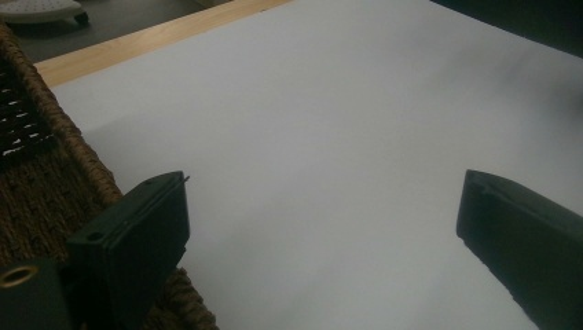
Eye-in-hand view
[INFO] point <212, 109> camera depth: 12.7 in.
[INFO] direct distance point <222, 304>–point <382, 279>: 4.6 in.
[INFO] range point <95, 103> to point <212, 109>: 4.8 in.
